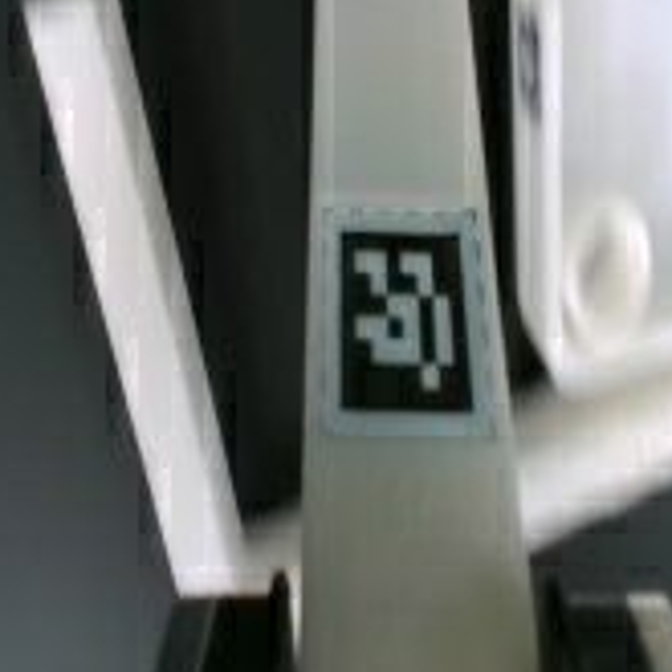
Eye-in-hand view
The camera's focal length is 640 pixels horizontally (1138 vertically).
The spot at pixel <217, 445> is how far from the camera? Reply in plain English.
That's 26.6 centimetres.
Can you tell if the spot at pixel <169, 454> is closer to the camera than the spot at pixel <576, 572>?
yep
Work out how far the spot at pixel <576, 572> is from the spot at pixel <283, 445>. Reply in plain English.
I get 14.4 centimetres.
